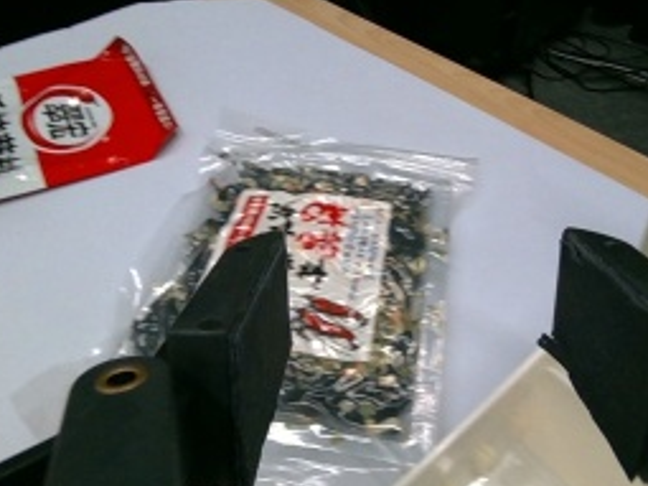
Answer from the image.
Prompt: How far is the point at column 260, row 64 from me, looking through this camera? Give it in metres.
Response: 0.513 metres

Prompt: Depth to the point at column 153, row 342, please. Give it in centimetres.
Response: 29.1 centimetres

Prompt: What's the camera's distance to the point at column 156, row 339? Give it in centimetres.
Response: 29.2 centimetres

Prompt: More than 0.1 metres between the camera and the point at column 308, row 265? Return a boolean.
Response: True

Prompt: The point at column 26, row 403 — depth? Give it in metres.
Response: 0.288 metres

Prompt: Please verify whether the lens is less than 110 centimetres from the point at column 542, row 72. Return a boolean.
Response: False

